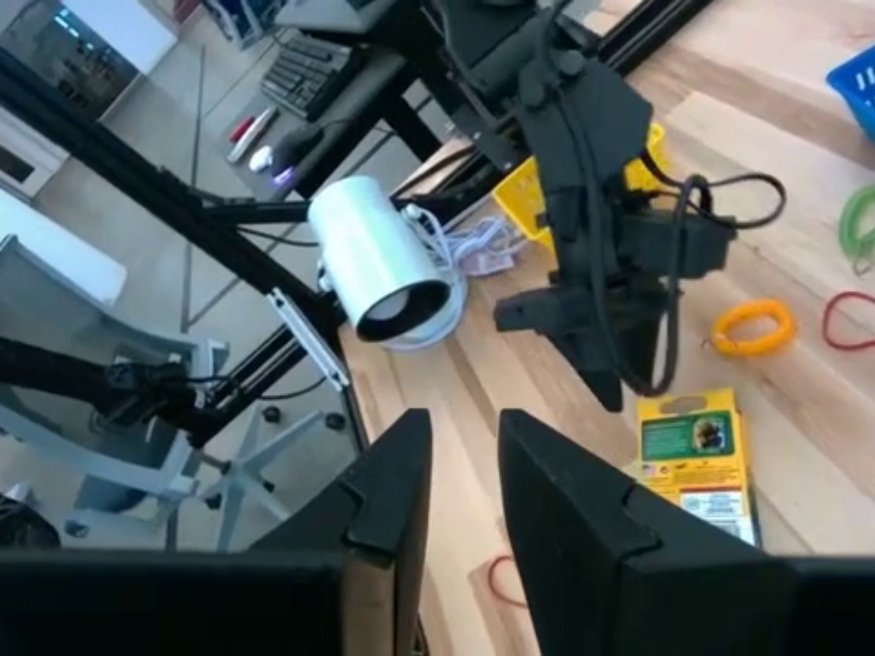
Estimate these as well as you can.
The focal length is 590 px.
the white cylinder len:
0.171 m
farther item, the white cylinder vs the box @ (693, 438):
The white cylinder
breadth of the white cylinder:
0.097 m
